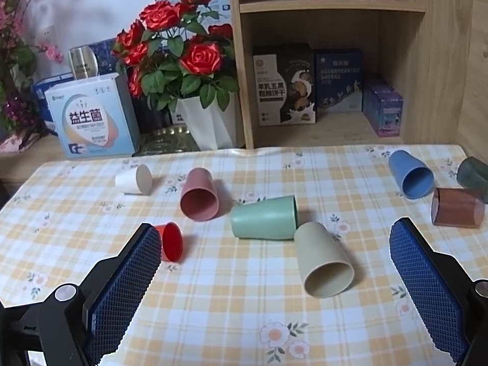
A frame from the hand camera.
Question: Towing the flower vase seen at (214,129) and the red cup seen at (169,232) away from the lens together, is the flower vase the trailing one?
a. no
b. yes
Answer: a

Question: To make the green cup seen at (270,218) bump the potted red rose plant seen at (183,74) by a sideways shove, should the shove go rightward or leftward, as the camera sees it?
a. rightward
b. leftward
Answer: b

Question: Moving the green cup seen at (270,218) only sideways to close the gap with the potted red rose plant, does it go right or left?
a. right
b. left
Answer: b

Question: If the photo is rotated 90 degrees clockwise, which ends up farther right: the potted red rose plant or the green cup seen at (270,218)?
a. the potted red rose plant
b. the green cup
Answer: a

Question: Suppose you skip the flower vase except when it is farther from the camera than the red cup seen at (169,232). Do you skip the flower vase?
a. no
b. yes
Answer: a

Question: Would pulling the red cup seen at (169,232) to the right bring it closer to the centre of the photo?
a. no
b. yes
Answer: b

